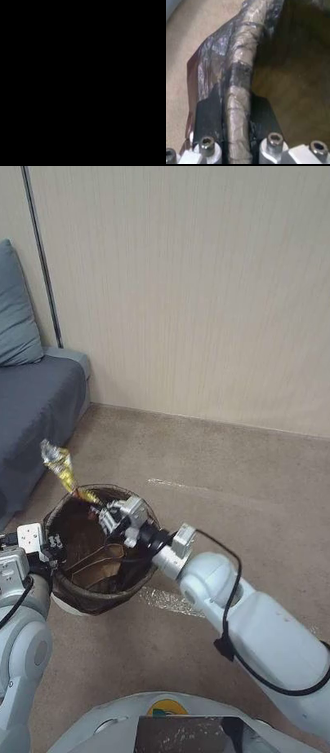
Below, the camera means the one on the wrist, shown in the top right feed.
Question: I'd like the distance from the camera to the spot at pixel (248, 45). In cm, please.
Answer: 13.8

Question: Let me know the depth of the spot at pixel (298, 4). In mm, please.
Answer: 177

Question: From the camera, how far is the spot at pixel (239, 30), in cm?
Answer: 14.3

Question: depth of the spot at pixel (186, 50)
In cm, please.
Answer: 56.6

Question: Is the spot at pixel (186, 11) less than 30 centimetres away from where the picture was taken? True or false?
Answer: False

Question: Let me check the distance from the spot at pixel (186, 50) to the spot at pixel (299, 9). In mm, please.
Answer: 446

